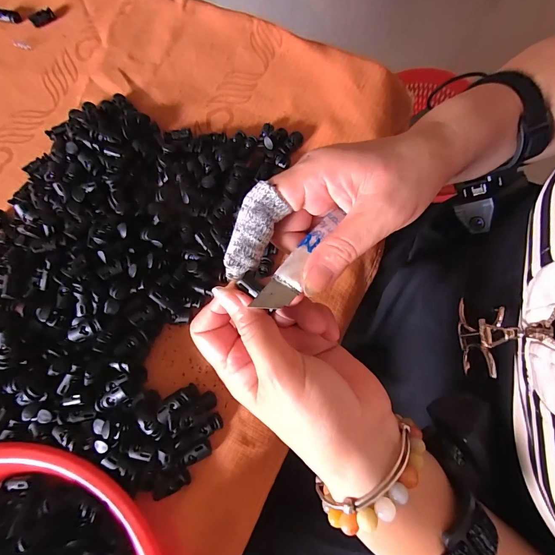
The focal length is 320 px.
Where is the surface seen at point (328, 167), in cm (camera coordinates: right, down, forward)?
(2.7, -5.7, 16.5)

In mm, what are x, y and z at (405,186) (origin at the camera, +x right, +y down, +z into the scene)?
(65, -46, 161)

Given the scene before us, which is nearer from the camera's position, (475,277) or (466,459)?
(466,459)

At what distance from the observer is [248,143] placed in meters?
0.322

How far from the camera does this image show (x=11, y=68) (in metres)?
0.362

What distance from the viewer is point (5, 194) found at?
32.4cm

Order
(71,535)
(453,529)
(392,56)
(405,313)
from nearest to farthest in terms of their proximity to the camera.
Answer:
1. (453,529)
2. (71,535)
3. (405,313)
4. (392,56)

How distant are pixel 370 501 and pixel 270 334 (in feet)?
0.314

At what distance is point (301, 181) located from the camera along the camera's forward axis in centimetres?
16.9

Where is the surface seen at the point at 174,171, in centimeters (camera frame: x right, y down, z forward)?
(-9.4, -9.7, 30.0)

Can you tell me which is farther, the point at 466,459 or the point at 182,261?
the point at 182,261

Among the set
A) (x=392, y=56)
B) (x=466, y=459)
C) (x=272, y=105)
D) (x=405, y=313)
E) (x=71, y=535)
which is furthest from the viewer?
(x=392, y=56)

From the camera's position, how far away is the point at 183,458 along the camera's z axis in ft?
0.812

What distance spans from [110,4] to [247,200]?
38.2 cm

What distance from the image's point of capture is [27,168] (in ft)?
1.059

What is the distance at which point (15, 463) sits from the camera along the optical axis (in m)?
0.244

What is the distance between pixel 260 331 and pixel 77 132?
28.9 centimetres

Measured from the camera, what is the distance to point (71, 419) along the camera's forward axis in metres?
0.248

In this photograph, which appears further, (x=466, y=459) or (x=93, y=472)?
(x=93, y=472)

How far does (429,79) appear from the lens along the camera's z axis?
24.70 inches

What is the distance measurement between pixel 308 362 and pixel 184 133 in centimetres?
27.1

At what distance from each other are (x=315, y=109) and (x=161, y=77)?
17.0 centimetres

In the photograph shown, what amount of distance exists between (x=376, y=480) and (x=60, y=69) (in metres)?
0.477
